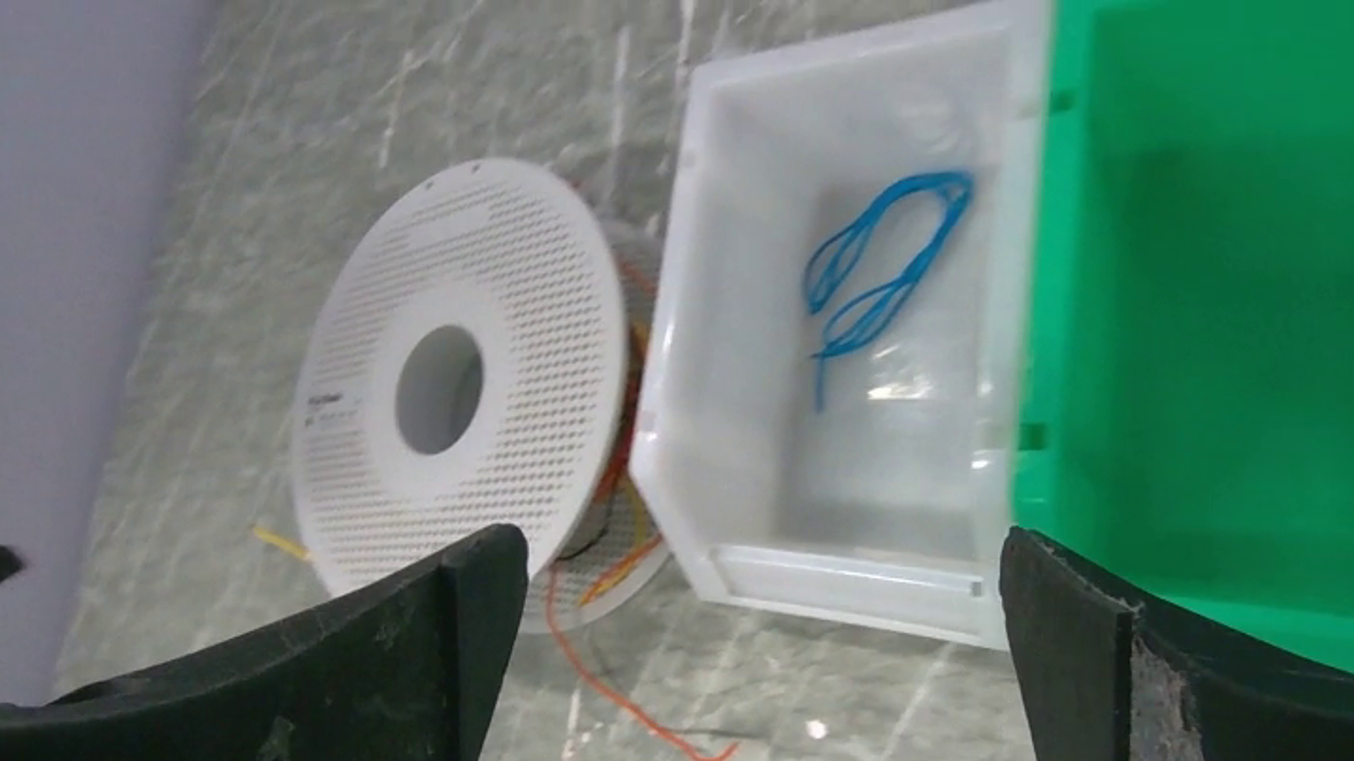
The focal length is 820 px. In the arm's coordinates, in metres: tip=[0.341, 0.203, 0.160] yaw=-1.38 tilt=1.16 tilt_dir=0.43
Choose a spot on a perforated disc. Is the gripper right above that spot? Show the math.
Perforated disc: at (464, 372)
Going straight down, the gripper lands at: (945, 585)
Error right in the image ≈ -0.210 m
Error up in the image ≈ 0.096 m
Image right, in the arm's axes = (cos(yaw), sin(yaw)) = (cos(-1.38), sin(-1.38)) = (0.190, -0.982)
Image up, in the arm's axes = (-sin(yaw), cos(yaw)) = (0.982, 0.190)
Move = error right * image right + error up * image up = -0.210 * (0.190, -0.982) + 0.096 * (0.982, 0.190) = (0.054, 0.224) m
Goal = tip + move = (0.341, 0.203) + (0.054, 0.224) = (0.395, 0.427) m
Distance to move = sqrt(0.054^2 + 0.224^2) = 0.230 m
Lined up (within 0.02 m)? 0.230 >= 0.02, so no
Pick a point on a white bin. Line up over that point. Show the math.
White bin: at (829, 509)
Going straight down, the gripper lands at: (945, 585)
Error right in the image ≈ -0.058 m
Error up in the image ≈ 0.033 m
Image right, in the arm's axes = (cos(yaw), sin(yaw)) = (cos(-1.38), sin(-1.38)) = (0.190, -0.982)
Image up, in the arm's axes = (-sin(yaw), cos(yaw)) = (0.982, 0.190)
Move = error right * image right + error up * image up = -0.058 * (0.190, -0.982) + 0.033 * (0.982, 0.190) = (0.021, 0.063) m
Goal = tip + move = (0.341, 0.203) + (0.021, 0.063) = (0.362, 0.266) m
Distance to move = sqrt(0.021^2 + 0.063^2) = 0.066 m
Already lined up (within 0.02 m)? 0.066 >= 0.02, so no
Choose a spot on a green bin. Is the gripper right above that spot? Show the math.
Green bin: at (1296, 453)
Going straight down, the gripper lands at: (945, 585)
Error right in the image ≈ 0.097 m
Error up in the image ≈ 0.037 m
Image right, in the arm's axes = (cos(yaw), sin(yaw)) = (cos(-1.38), sin(-1.38)) = (0.190, -0.982)
Image up, in the arm's axes = (-sin(yaw), cos(yaw)) = (0.982, 0.190)
Move = error right * image right + error up * image up = 0.097 * (0.190, -0.982) + 0.037 * (0.982, 0.190) = (0.055, -0.088) m
Goal = tip + move = (0.341, 0.203) + (0.055, -0.088) = (0.396, 0.115) m
Distance to move = sqrt(0.055^2 + (-0.088)^2) = 0.104 m
Lined up (within 0.02 m)? 0.104 >= 0.02, so no
